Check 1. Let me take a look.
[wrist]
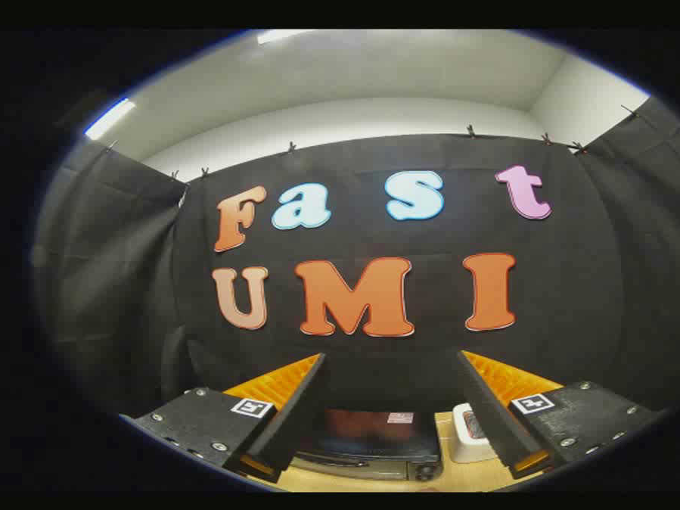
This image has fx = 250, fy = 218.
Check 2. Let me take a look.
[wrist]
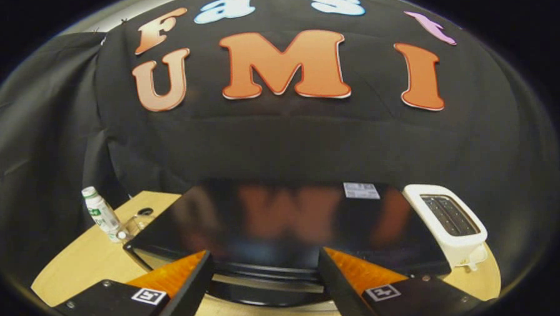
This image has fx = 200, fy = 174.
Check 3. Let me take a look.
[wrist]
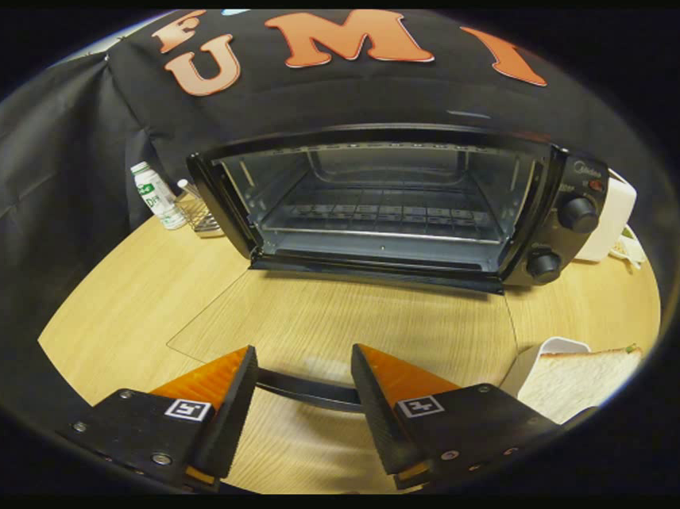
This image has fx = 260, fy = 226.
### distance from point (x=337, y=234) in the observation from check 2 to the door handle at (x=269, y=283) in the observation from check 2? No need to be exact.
Approx. 4 inches

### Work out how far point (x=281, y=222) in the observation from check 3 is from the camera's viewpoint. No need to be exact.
Approx. 13 inches

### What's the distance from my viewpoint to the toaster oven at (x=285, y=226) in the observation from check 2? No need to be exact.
Approx. 9 inches

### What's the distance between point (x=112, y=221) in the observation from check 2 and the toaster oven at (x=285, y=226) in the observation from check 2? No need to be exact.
Approx. 19 inches

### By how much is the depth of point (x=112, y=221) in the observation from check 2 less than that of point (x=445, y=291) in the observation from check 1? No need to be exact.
12 inches

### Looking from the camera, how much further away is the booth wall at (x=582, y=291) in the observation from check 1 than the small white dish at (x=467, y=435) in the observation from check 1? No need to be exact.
Approx. 7 inches

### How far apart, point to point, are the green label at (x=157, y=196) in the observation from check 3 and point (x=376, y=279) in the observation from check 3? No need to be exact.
Approx. 19 inches

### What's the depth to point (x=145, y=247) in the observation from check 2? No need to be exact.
Approx. 7 inches

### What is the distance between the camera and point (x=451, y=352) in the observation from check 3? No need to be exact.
Approx. 8 inches

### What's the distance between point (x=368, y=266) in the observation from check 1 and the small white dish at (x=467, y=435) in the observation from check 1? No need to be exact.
Approx. 25 inches

